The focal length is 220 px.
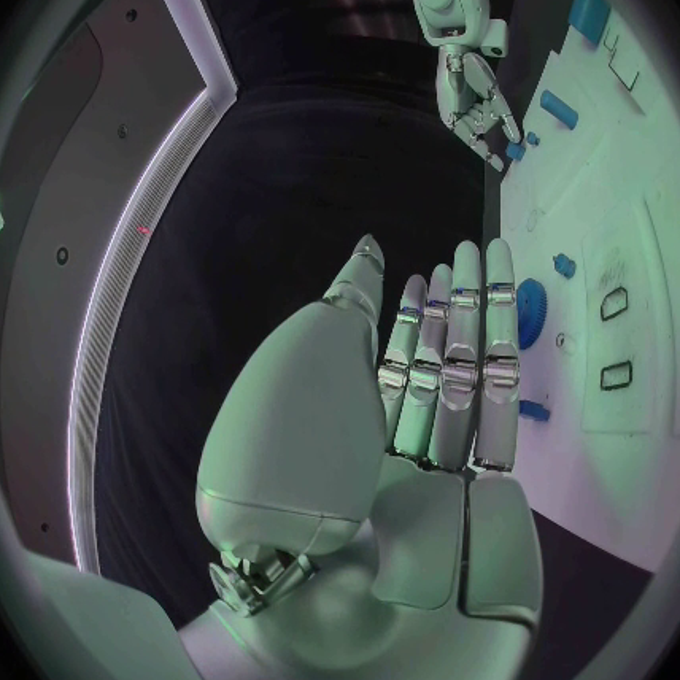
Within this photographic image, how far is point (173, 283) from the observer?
2.530 feet

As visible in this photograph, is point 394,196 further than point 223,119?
No

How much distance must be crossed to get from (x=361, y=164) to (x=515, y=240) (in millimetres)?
637

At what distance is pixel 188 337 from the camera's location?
70.3 cm

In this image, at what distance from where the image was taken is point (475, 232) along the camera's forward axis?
57.3 cm

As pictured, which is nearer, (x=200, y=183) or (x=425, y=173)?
(x=425, y=173)

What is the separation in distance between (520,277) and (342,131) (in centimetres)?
86.2

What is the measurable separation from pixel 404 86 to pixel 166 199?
138.1cm

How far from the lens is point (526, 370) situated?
167mm

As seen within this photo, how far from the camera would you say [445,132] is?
660 millimetres

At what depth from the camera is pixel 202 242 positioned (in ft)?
2.549

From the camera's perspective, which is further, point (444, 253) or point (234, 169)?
point (234, 169)

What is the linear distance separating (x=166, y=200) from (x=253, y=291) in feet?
2.946

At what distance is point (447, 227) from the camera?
0.591 meters

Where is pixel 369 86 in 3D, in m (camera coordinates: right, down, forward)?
(0.136, -1.025, 0.788)

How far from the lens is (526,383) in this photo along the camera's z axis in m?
0.163

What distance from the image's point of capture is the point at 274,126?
84.1cm

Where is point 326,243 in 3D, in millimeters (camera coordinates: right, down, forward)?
(-44, -242, 655)

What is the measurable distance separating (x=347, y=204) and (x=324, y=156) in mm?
236

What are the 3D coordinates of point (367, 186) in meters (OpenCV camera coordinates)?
(0.092, -0.421, 0.665)

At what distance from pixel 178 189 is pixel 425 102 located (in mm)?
1349
